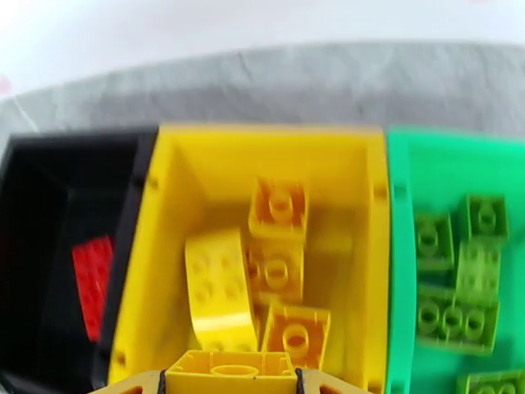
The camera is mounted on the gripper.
**The green bin at [494, 169] would linger in the frame longest under a pan in which direction, left or right?
A) left
B) right**
B

**To push the black bin at [28, 235] off the farther of the photo's left and right edges, which side of it do I poke, left or right?
A) right
B) left**
B

